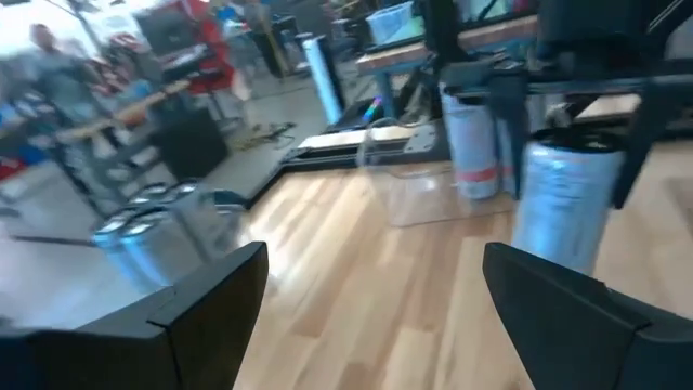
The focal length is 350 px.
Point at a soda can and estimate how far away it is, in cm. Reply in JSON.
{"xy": [468, 118], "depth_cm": 43.6}
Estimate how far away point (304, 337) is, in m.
0.387
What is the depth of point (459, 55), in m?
0.516
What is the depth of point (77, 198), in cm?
379.5
